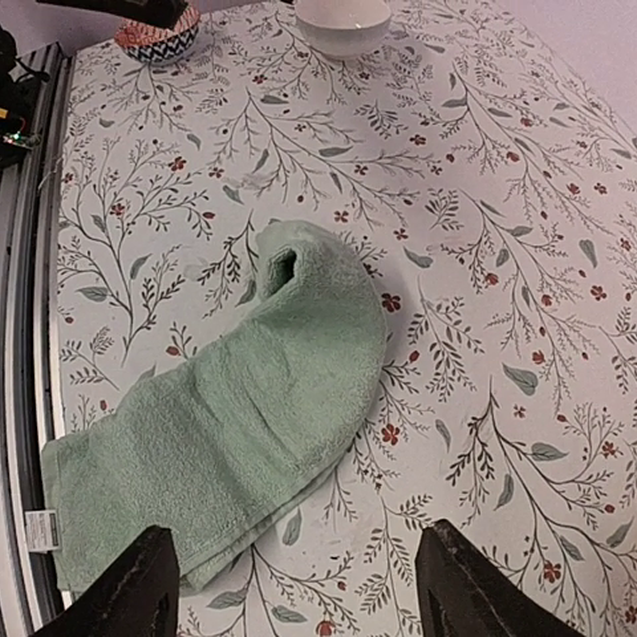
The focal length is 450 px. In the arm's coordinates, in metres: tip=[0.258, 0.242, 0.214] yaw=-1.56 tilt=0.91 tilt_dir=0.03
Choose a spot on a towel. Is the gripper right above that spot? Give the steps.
Towel: at (214, 445)
Where the gripper would land: (307, 534)
Gap right in the image: about -0.063 m
Gap up in the image: about 0.064 m
Image right, in the arm's axes = (cos(yaw), sin(yaw)) = (cos(-1.56), sin(-1.56)) = (0.011, -1.000)
Image up, in the arm's axes = (-sin(yaw), cos(yaw)) = (1.000, 0.011)
Move = gap right * image right + gap up * image up = -0.063 * (0.011, -1.000) + 0.064 * (1.000, 0.011) = (0.063, 0.064) m
New position = tip + move = (0.258, 0.242) + (0.063, 0.064) = (0.321, 0.306) m
Length of the move = sqrt(0.063^2 + 0.064^2) = 0.090 m
Lined up (within 0.02 m)? 0.090 >= 0.02, so no
